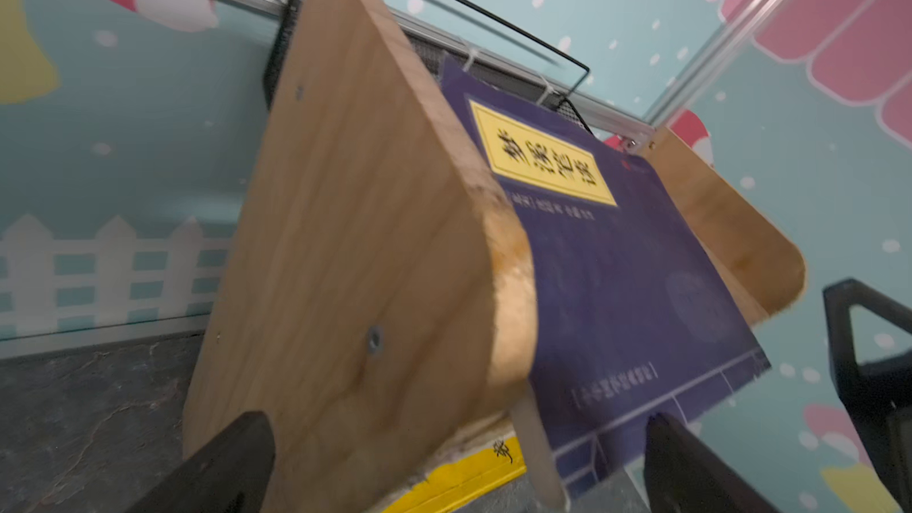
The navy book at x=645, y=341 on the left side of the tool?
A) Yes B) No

B) No

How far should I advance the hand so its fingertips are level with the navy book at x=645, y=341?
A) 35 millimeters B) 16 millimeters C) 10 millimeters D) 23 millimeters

A) 35 millimeters

